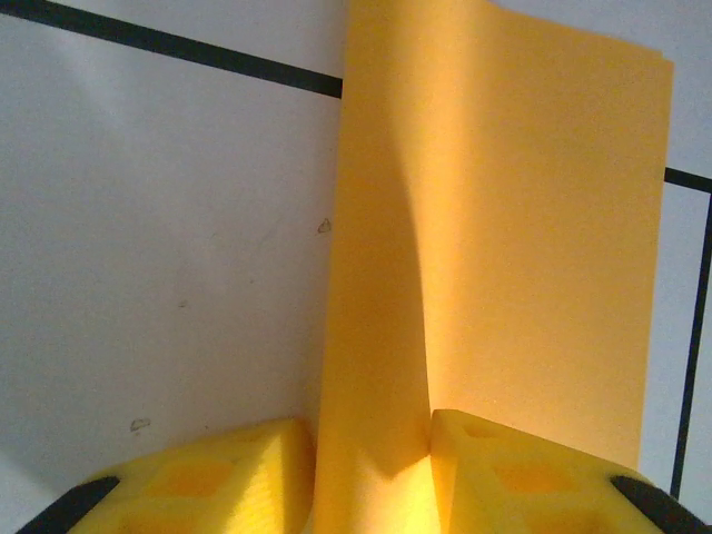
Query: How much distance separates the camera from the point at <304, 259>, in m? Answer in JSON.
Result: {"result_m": 0.080}
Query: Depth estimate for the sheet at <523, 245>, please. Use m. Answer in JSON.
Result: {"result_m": 0.092}
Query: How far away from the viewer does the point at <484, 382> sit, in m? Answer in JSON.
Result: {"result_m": 0.091}
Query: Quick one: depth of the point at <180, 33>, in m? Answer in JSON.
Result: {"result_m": 0.072}
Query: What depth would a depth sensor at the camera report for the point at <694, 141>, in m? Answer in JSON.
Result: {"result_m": 0.106}
